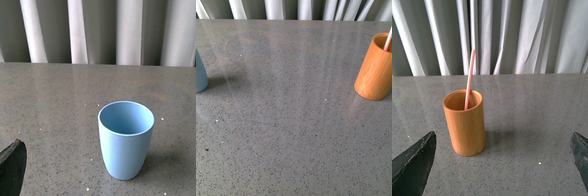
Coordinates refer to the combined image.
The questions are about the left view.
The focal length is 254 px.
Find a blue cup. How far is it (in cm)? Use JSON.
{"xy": [125, 139], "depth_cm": 32.0}
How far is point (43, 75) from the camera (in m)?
0.693
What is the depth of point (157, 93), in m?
0.605
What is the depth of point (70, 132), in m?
0.482
